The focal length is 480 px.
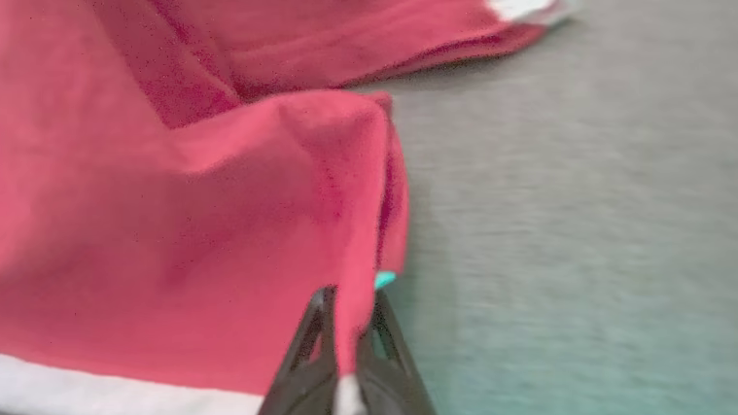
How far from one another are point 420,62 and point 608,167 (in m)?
0.08

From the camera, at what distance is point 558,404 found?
0.09 meters

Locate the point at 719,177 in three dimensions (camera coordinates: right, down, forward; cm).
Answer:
(7.9, -0.7, 11.3)

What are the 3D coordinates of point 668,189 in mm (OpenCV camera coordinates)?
(68, -4, 114)

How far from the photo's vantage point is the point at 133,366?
4.32 inches

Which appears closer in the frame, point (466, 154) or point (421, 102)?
point (466, 154)

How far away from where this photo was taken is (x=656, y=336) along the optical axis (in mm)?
93

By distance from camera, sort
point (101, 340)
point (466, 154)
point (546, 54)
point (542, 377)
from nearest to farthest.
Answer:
point (542, 377) → point (101, 340) → point (466, 154) → point (546, 54)

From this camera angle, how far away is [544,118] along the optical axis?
0.14m

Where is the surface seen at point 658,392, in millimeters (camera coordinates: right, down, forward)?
(53, 34, 86)

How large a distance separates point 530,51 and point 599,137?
4.5 cm

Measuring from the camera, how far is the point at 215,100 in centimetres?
15.9

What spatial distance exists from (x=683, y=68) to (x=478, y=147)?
0.06 m

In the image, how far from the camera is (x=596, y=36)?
157 millimetres

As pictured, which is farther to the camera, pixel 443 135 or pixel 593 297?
pixel 443 135

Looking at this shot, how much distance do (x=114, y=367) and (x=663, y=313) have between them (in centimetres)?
12.3

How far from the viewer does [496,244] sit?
114mm

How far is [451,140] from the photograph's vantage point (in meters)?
0.14

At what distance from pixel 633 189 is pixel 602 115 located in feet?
0.09

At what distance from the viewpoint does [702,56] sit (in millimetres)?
141

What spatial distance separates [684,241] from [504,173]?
0.04m

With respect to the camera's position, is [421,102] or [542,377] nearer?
[542,377]

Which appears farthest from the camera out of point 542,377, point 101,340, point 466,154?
point 466,154
